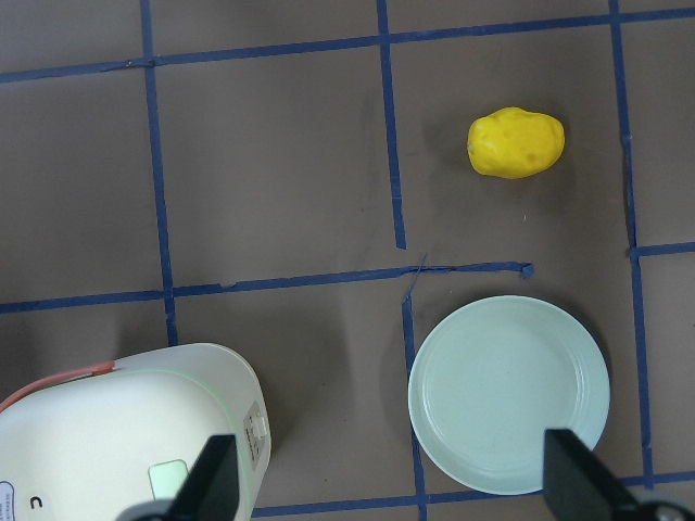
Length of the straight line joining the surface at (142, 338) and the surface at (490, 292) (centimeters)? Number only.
36.5
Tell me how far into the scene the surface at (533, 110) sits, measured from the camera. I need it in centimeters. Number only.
51.3
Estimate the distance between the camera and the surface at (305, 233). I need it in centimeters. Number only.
52.0
